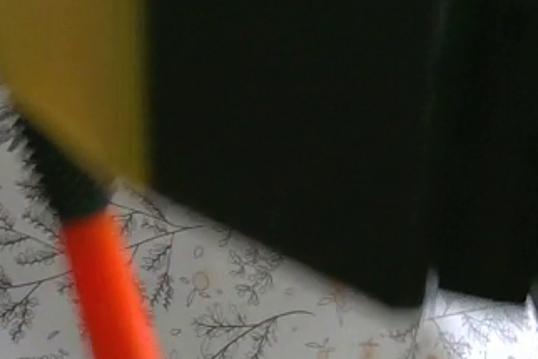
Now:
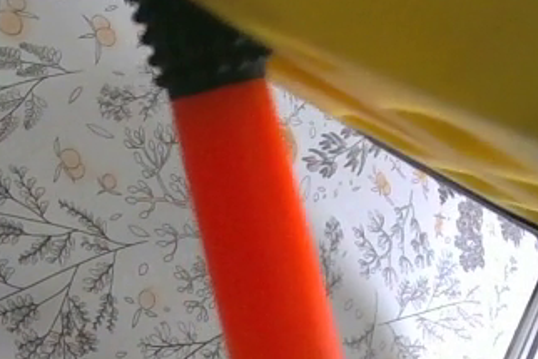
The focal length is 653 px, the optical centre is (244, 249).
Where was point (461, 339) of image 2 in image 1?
[507, 340]
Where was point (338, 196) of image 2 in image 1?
hidden
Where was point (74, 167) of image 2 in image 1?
hidden
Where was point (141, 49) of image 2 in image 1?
hidden
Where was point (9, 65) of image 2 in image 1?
hidden
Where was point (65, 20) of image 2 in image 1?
hidden
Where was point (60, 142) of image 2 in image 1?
hidden
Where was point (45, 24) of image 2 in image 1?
hidden
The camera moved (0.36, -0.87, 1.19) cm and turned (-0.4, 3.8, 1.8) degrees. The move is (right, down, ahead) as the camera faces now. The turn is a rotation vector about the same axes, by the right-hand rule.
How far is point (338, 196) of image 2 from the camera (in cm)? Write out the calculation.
Same point in image 1: hidden, so can't triangulate
Depth ≈ 41.1 cm
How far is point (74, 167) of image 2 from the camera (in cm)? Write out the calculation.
Same point in image 1: hidden, so can't triangulate
Depth ≈ 27.6 cm
